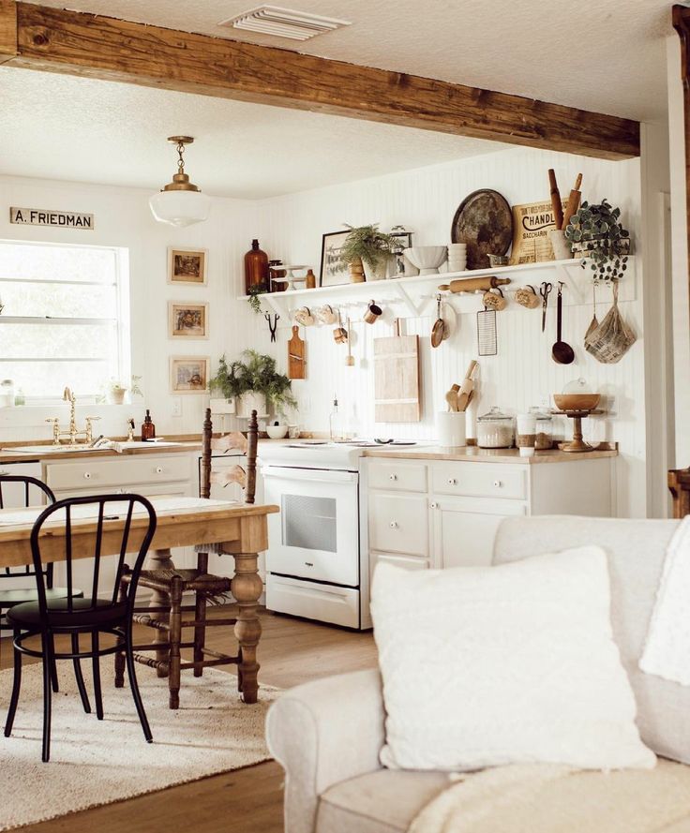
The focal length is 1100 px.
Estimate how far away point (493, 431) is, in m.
5.469
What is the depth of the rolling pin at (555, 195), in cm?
532.4
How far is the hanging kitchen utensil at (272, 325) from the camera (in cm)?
698.0
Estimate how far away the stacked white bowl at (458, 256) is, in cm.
576.6
